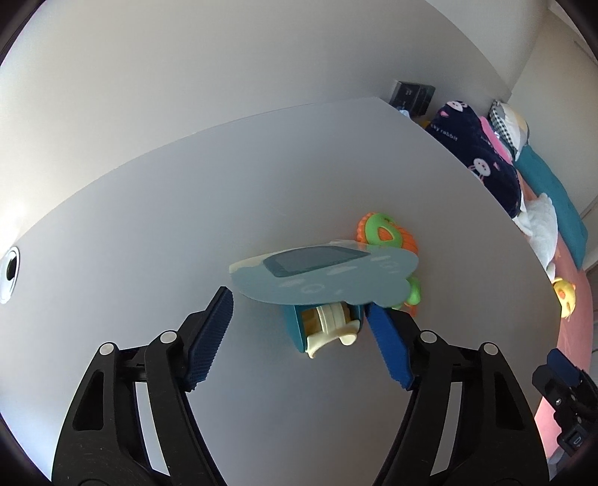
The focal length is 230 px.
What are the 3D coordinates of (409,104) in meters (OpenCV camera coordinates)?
(0.232, -0.284, 0.390)

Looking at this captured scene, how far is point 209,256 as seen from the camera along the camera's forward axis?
14.1 centimetres

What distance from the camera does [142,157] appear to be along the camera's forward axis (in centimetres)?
17.7

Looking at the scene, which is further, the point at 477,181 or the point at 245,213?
the point at 477,181

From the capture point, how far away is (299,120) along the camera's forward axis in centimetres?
24.1

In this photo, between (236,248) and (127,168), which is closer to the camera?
(236,248)

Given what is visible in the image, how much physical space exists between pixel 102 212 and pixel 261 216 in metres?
0.14

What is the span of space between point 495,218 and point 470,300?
0.15 m

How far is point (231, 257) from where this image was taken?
0.469 feet

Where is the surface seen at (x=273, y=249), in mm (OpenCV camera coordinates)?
(-18, 7, 151)

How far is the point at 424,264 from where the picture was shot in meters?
0.17

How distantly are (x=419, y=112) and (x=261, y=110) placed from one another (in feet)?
1.36

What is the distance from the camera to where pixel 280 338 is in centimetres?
12.2

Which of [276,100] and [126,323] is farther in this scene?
[276,100]

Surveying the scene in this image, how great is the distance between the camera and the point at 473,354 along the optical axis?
6.3cm

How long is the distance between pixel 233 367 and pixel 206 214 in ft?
0.34

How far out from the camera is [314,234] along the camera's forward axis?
163 millimetres

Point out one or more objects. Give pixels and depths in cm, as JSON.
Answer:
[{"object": "teal toy", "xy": [321, 295], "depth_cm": 8.9}]
